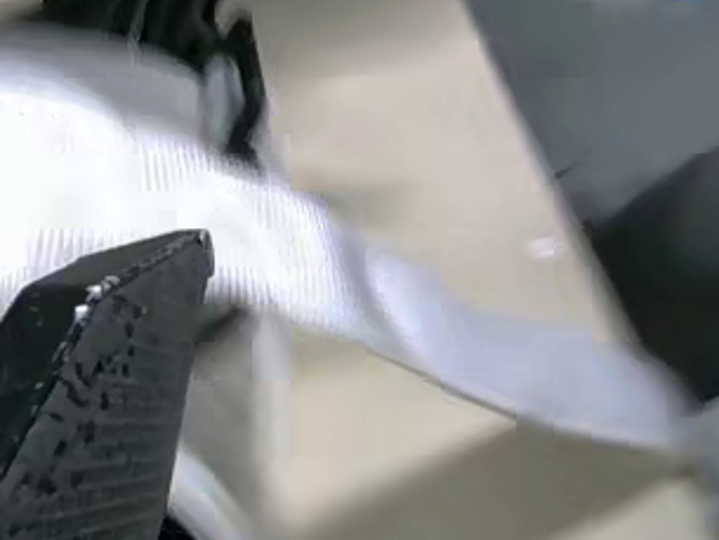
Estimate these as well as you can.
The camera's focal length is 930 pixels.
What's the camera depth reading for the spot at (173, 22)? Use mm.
188 mm from the camera.
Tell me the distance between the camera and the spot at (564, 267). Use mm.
About 213 mm.
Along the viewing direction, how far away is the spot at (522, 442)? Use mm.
Estimated at 183 mm.
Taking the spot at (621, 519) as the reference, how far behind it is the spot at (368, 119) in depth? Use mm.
By about 64 mm.
